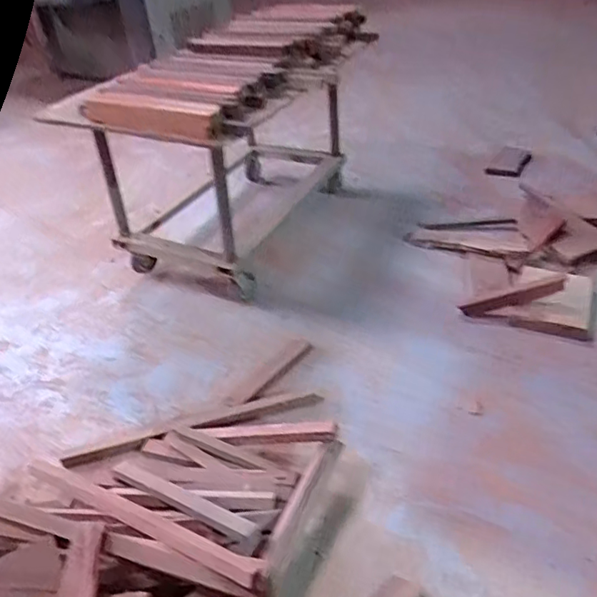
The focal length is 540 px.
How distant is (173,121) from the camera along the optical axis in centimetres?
149.3

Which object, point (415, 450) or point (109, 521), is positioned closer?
point (109, 521)

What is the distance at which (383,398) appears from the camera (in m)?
1.658

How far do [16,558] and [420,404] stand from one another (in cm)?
109.6

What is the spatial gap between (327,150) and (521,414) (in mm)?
1406

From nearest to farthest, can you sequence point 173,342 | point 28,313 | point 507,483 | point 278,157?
point 507,483 → point 173,342 → point 28,313 → point 278,157

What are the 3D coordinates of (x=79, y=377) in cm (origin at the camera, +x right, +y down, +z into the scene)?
(-72.6, 26.2, 177.8)

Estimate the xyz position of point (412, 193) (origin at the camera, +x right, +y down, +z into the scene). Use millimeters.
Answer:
(532, -489, 2505)

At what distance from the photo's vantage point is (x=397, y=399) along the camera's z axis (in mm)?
1648

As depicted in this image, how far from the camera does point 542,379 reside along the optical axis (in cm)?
165.1

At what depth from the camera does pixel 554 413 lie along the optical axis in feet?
5.100

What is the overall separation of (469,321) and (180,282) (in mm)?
1139

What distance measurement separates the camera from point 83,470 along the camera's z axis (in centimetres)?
148.9

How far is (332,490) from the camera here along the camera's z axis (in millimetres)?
1386

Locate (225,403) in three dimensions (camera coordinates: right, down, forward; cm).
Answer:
(-22.6, 32.2, 165.3)

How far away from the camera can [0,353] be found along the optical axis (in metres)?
1.905

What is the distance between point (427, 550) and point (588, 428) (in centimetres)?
61.3

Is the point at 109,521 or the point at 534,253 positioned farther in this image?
the point at 534,253

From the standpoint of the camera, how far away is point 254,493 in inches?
50.79

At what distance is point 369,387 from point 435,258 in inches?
25.51

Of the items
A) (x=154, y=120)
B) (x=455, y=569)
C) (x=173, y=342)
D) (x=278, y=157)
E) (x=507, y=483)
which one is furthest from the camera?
(x=278, y=157)

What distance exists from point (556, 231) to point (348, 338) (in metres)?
0.958
